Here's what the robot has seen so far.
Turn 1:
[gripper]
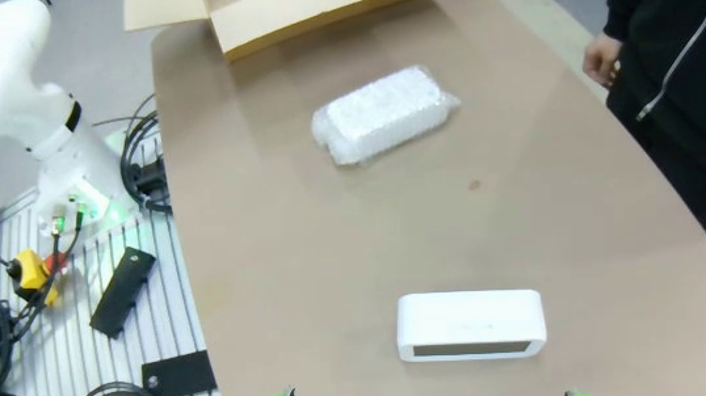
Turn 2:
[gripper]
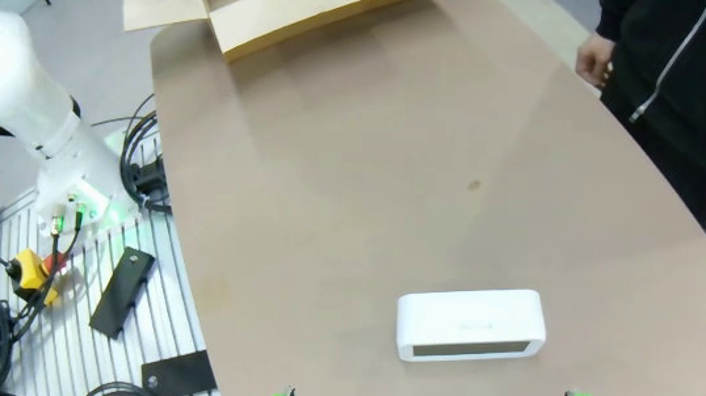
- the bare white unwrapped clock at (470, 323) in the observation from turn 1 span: 13.3 cm.
